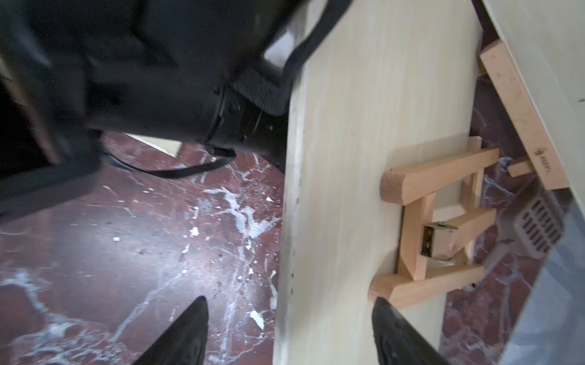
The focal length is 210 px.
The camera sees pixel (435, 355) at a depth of 6.3 cm.
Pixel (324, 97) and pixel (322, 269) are 7.9 cm apart.
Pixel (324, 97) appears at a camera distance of 10.0 cm.
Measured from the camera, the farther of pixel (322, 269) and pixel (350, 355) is pixel (350, 355).
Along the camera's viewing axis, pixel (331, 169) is 10.7 cm out.
